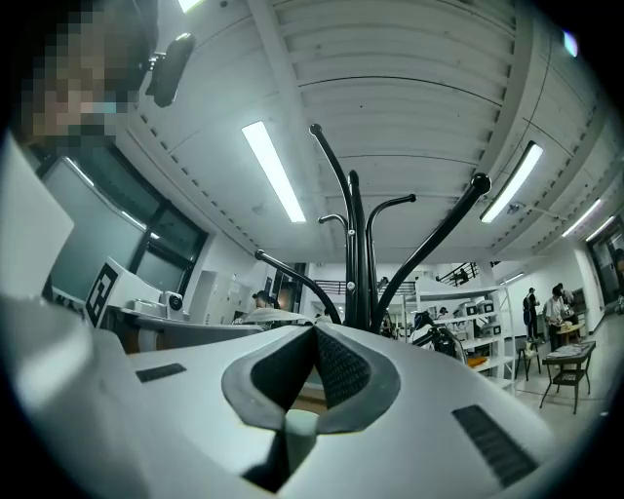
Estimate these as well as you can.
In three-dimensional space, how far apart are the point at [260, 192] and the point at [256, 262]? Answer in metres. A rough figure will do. Around 2.1 metres
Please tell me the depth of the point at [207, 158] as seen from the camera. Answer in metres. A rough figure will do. Around 1.4 metres
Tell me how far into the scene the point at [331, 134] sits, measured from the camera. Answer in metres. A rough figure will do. Around 1.1 metres
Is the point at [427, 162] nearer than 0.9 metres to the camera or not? No
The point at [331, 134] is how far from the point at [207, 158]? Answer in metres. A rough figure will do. Around 1.5 metres
